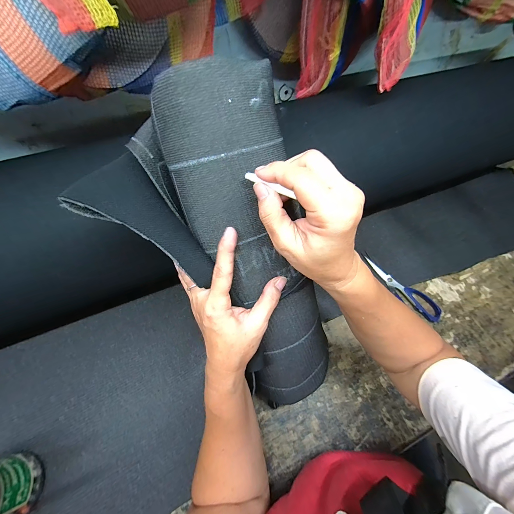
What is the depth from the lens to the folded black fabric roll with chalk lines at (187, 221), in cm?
25.2
